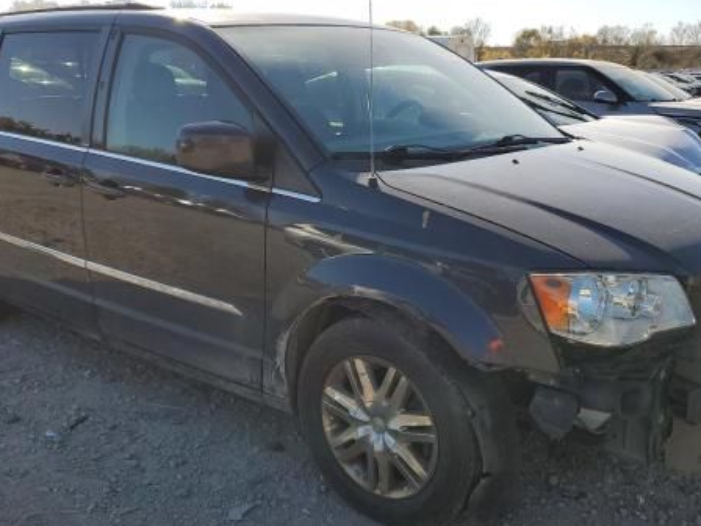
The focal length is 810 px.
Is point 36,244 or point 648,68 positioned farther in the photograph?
point 648,68

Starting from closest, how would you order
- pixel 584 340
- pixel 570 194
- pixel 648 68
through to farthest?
pixel 584 340, pixel 570 194, pixel 648 68

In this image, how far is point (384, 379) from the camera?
2.85 m

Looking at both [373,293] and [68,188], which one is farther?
[68,188]

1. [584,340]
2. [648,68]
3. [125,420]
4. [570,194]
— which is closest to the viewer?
[584,340]

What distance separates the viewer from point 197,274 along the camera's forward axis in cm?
337

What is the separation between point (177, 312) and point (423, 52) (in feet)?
6.13

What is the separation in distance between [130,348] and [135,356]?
0.05 meters

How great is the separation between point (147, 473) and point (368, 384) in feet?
3.72

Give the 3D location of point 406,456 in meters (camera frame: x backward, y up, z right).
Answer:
(-2.84, -0.68, 0.20)

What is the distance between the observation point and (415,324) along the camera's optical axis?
2.74m

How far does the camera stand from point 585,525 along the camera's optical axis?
117 inches

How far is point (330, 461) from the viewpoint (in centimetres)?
307

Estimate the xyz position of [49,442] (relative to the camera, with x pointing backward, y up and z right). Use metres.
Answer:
(-3.64, -0.81, -1.37)

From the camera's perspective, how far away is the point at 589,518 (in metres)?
3.00

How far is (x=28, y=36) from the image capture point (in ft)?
14.2

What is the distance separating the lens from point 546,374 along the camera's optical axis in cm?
251

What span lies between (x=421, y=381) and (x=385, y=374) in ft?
0.59

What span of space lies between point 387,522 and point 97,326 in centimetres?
185

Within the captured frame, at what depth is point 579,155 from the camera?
3.56m

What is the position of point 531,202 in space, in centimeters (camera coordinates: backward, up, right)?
(-281, 21, 63)

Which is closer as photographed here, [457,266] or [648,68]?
[457,266]

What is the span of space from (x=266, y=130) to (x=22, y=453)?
1815 mm
